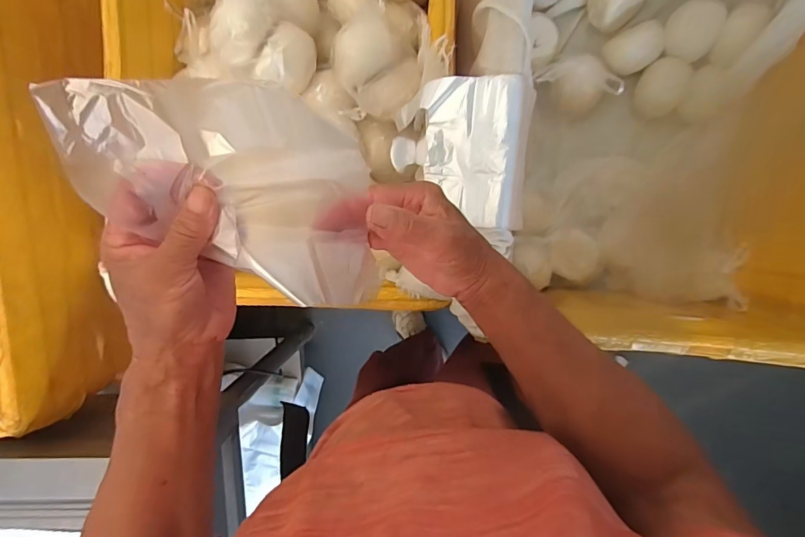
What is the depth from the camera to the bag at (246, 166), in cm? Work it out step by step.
Edge pixels: (29, 86), (366, 239)
Physical size parallel to the image plane ≈ 22.4 cm
Size in the image = sqrt((366 - 29)^2 + (239 - 86)^2) = 370 px
Focal length ≈ 430 px
Distance = focal length * physical size / size in the image = 430 * 22.4 / 370 = 26.0 cm
